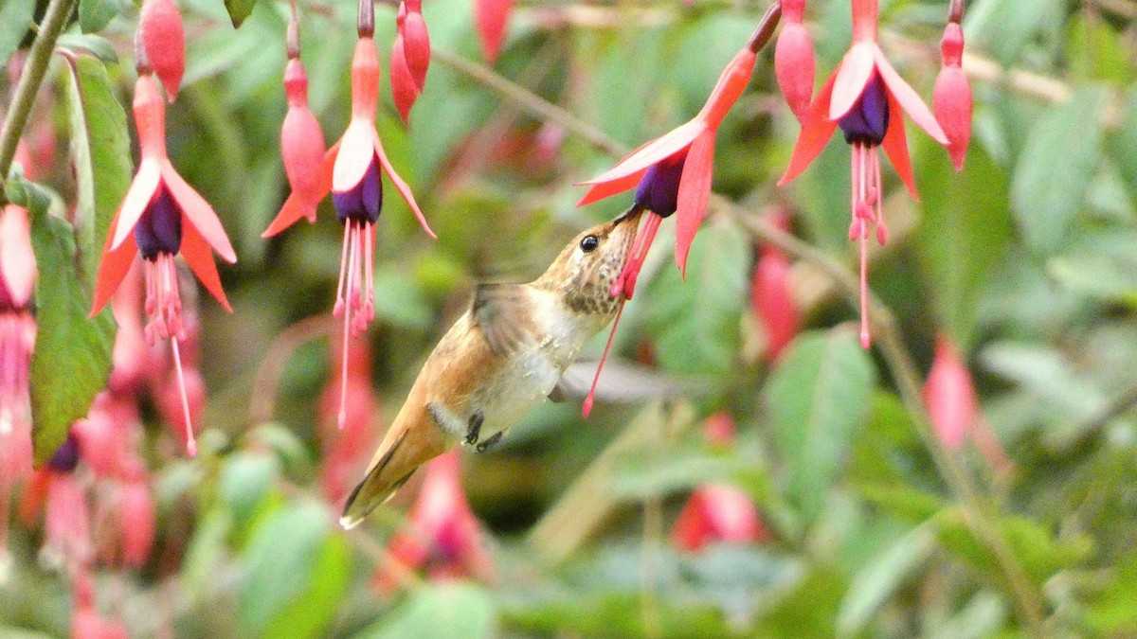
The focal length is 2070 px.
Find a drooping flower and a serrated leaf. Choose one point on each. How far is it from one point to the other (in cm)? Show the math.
Drooping flower: pixel (163, 235), depth: about 32.3 cm
Serrated leaf: pixel (63, 329), depth: about 35.4 cm
Gap across the image: about 2.8 cm
Depth gap = 35.4 - 32.3 = 3.1 cm
Distance = sqrt(gap across the image^2 + depth gap^2) = sqrt(2.8^2 + 3.1^2) = 4.2 cm
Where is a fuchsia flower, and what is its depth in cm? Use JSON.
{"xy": [676, 174], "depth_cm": 33.6}
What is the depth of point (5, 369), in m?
0.390
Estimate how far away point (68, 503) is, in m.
0.509
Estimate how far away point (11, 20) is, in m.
0.333
